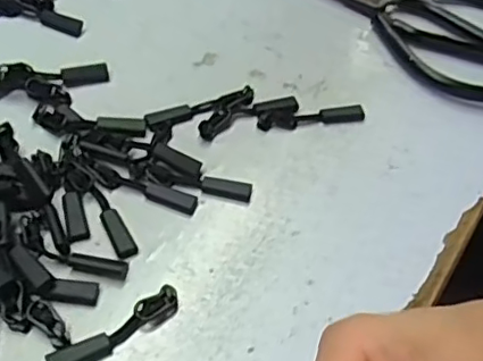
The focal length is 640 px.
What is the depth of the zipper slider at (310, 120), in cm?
33.8
